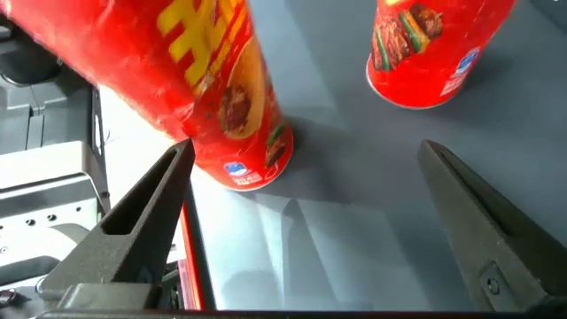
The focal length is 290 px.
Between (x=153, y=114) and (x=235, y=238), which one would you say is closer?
(x=153, y=114)

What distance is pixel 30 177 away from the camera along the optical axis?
0.378m

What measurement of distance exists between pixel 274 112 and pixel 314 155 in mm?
54

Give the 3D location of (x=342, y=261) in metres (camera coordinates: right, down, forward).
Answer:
(0.036, 0.062, 0.172)

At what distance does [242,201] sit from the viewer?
0.197 metres

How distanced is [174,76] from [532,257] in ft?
0.369

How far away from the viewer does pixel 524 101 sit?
19.2cm

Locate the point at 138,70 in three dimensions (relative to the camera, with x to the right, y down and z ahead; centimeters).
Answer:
(-4.5, -2.7, 9.0)

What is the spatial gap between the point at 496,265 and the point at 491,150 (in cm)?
13.5

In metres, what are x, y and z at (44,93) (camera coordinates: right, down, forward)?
(-0.357, -0.097, 0.431)

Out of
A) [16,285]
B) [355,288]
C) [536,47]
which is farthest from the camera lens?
[16,285]

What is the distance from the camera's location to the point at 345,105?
0.213 m

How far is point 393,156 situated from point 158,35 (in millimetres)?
158

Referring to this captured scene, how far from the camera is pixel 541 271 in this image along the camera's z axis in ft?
0.218

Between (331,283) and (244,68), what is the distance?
12.8 cm

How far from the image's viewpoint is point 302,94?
0.224m

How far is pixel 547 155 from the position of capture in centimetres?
17.6

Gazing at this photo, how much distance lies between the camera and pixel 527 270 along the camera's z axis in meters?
0.067

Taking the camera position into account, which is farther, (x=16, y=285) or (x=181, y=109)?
(x=16, y=285)

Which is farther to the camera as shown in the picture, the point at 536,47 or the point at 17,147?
the point at 17,147

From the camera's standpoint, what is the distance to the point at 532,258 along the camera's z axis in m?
0.069

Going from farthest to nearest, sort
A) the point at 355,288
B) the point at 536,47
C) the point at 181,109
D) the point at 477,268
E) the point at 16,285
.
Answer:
1. the point at 16,285
2. the point at 536,47
3. the point at 355,288
4. the point at 181,109
5. the point at 477,268

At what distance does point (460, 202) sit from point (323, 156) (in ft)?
0.366
